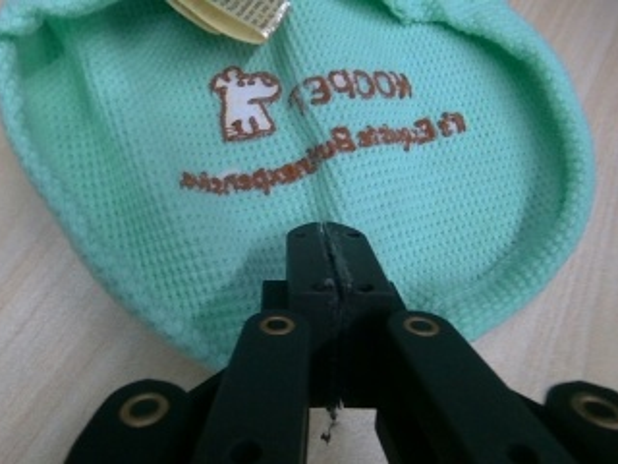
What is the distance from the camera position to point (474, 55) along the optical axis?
5.41 inches

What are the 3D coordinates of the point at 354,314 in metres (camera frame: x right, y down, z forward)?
(0.008, 0.015, 0.076)

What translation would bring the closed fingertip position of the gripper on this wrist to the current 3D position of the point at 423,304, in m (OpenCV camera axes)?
(0.023, 0.009, -0.015)

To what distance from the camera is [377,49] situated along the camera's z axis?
4.85 inches

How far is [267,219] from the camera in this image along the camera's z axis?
9.8 centimetres

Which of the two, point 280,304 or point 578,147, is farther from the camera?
point 578,147

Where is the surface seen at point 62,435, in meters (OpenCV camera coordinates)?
(-0.057, 0.047, 0.093)

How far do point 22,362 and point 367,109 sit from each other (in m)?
0.108

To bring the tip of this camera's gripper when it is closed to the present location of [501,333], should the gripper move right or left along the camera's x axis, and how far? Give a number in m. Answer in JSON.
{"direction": "right", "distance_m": 0.047}

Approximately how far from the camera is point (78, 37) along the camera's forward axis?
9.8 centimetres

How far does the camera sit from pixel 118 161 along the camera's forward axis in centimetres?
9.4

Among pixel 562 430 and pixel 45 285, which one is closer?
pixel 562 430

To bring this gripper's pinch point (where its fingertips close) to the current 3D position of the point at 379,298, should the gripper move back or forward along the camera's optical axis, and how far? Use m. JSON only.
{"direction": "back", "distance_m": 0.038}

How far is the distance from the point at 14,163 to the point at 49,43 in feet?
0.106

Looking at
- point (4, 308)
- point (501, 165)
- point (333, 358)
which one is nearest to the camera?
point (333, 358)

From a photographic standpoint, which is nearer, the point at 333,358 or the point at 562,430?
the point at 562,430

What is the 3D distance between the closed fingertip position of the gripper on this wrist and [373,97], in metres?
0.047

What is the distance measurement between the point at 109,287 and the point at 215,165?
4.0 centimetres

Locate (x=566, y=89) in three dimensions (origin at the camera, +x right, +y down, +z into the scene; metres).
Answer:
(0.079, -0.044, 0.133)

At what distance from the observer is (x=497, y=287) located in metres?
0.103

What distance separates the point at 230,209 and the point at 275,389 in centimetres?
5.0

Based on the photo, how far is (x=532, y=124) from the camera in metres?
0.132

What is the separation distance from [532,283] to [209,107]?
0.094 meters

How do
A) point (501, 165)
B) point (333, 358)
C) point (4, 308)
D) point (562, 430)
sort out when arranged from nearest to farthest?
point (562, 430)
point (333, 358)
point (4, 308)
point (501, 165)

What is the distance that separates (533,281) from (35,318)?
126 millimetres

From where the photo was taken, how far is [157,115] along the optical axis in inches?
3.86

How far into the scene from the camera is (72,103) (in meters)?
0.096
